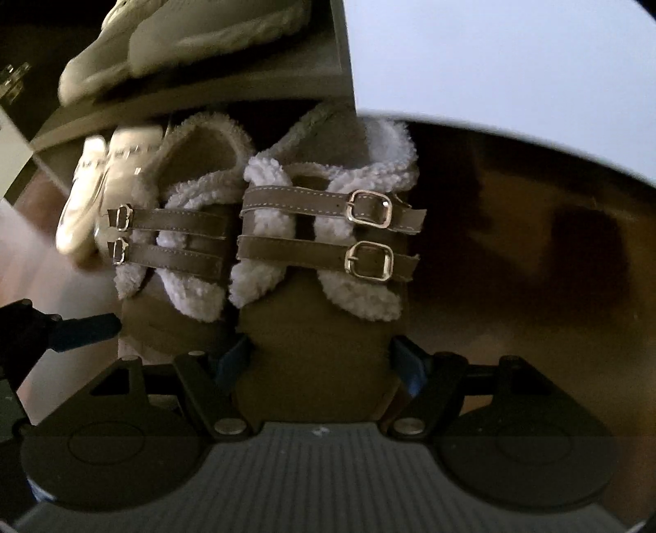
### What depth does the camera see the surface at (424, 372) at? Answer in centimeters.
Roughly 8.9 centimeters.

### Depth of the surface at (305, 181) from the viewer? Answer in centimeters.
Looks like 12.2 centimeters.

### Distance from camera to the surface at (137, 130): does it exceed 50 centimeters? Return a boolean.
false

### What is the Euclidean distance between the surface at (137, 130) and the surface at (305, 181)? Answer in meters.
approx 0.214 meters

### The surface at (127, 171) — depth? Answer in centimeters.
That's 22.0 centimeters.

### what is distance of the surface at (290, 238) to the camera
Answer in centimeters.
Approximately 11.9 centimeters.

